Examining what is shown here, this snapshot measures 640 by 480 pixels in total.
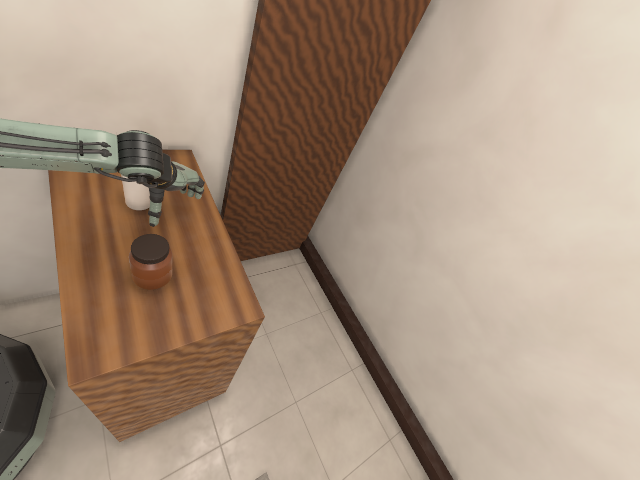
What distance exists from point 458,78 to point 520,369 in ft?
3.478

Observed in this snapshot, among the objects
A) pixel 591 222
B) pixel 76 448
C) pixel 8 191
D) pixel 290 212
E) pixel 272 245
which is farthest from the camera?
pixel 272 245

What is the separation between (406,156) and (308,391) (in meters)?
1.209

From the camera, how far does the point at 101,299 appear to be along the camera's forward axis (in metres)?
0.647

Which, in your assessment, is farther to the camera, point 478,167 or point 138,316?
point 478,167

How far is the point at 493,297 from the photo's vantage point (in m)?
1.066

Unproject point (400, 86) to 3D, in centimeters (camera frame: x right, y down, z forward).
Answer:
(34.1, -65.0, 122.8)

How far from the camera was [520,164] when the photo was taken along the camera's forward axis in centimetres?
92.6

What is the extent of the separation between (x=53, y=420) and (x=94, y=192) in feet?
2.924

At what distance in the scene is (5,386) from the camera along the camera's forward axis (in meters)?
0.878

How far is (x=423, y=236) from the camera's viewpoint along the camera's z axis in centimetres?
126.3

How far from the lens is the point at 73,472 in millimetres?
992

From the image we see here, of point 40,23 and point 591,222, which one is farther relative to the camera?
point 591,222

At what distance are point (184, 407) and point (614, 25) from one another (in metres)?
1.787

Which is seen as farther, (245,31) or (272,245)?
(272,245)

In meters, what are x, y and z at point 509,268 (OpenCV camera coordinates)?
(0.657, 0.099, 1.005)

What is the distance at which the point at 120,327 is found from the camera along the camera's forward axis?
0.626 meters

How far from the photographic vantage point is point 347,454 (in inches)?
52.24

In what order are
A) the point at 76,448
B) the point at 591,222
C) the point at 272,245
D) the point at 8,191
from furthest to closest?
the point at 272,245
the point at 76,448
the point at 8,191
the point at 591,222

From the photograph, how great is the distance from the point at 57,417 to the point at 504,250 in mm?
1716

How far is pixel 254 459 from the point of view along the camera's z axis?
1.193 metres

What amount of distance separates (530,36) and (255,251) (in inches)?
59.59

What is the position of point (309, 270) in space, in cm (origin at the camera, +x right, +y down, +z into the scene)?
(-7.0, 20.2, 192.0)
